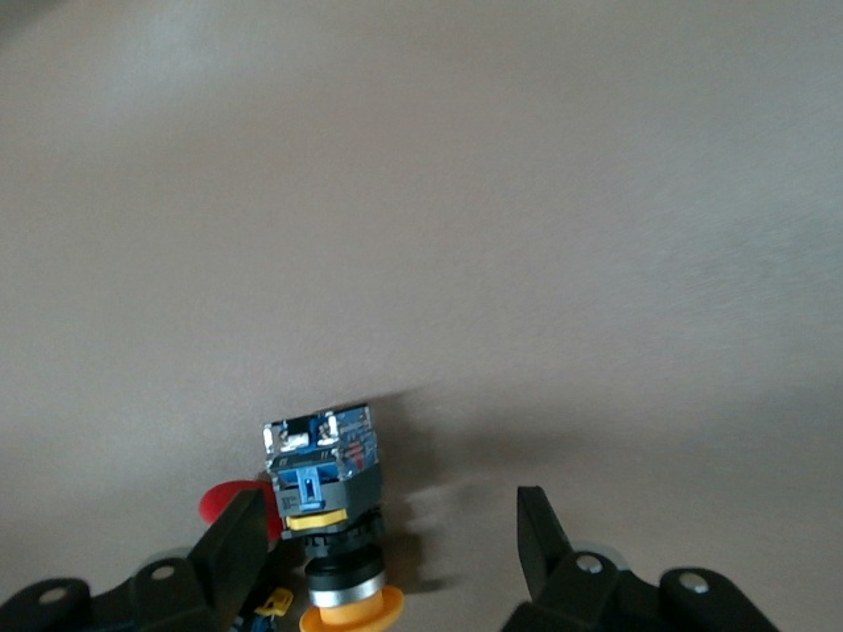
How far is the fingertip position from the yellow-capped button at pixel x=322, y=507 in centimeters? Reply in plain English.
About 2.9cm straight-line.
